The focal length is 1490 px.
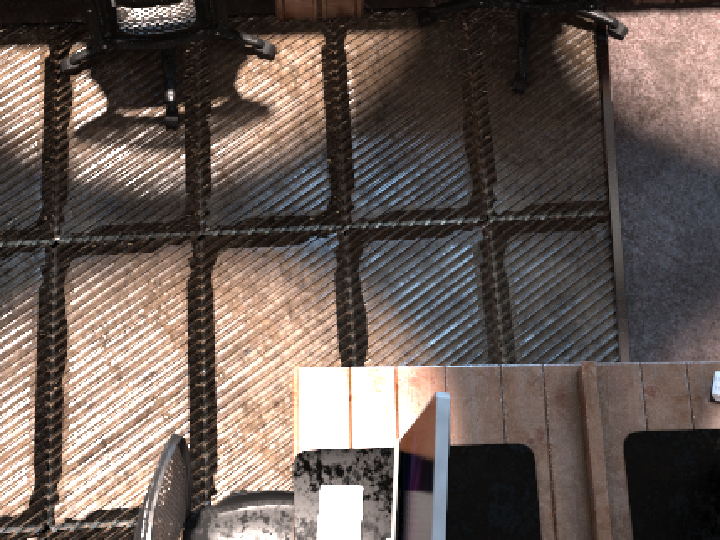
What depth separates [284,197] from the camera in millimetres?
5362

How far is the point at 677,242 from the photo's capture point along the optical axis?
531cm

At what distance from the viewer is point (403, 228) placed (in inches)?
209

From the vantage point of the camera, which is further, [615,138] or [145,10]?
[615,138]

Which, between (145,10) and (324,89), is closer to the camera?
(145,10)

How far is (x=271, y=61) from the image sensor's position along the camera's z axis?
5591 millimetres

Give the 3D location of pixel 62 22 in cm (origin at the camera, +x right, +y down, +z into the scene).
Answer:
(-113, -94, 565)

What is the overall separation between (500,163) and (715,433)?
5.07 ft

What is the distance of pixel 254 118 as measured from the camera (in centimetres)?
549

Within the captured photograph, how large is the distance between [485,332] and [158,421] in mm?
1164

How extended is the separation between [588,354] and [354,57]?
1433 mm

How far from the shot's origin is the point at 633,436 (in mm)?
4246

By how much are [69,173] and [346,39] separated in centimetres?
115

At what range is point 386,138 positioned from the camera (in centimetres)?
547

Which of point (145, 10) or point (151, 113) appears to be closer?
point (145, 10)

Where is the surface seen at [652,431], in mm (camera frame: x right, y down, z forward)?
(836, 463, 4253)

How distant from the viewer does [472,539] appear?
4124mm

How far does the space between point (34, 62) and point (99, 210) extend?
2.21 feet

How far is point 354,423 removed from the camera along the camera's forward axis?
14.0 ft

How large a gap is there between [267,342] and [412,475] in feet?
4.52

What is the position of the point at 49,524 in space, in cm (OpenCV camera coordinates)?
(-102, 83, 489)
